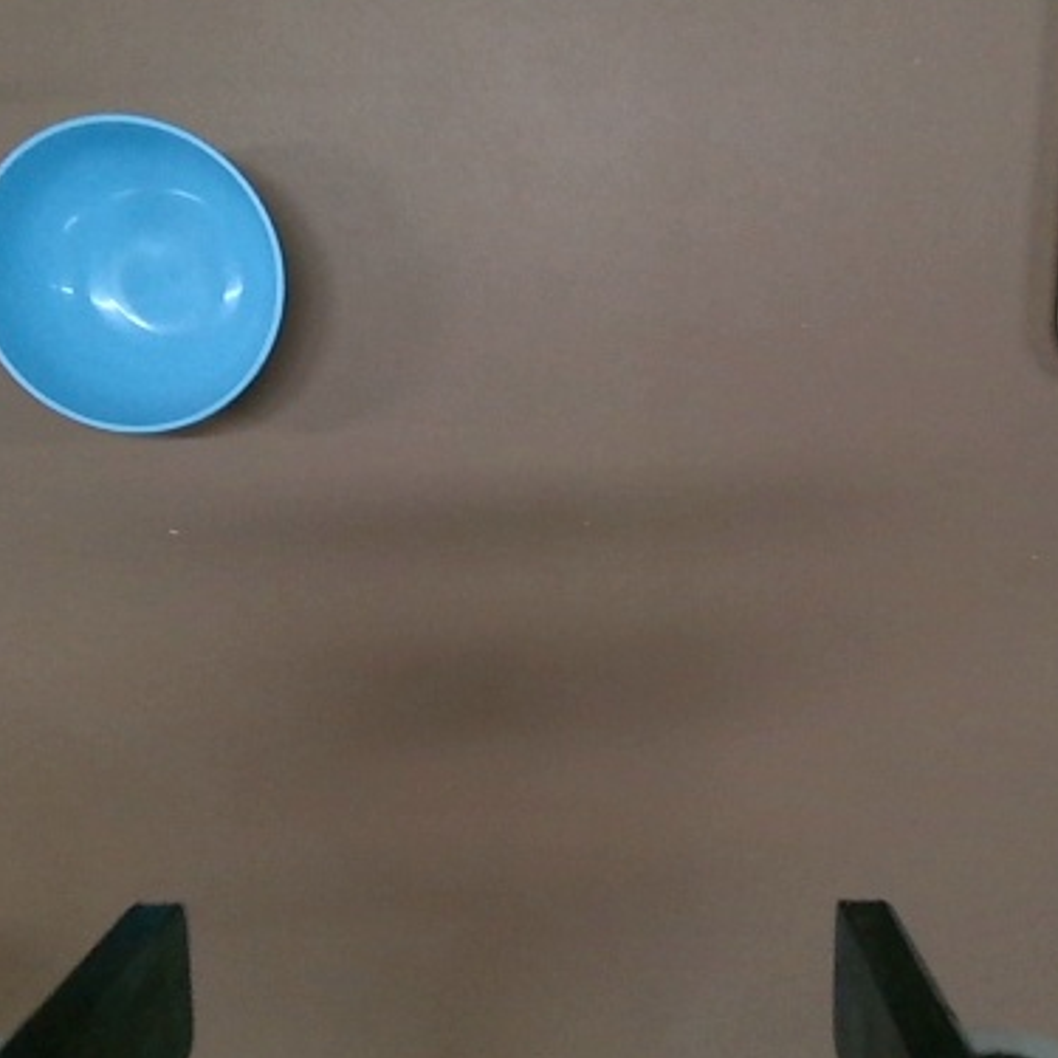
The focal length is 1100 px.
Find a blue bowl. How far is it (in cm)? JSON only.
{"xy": [128, 280], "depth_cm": 50.7}
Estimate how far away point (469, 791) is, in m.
0.580
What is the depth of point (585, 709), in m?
0.573
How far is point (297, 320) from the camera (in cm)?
52.4
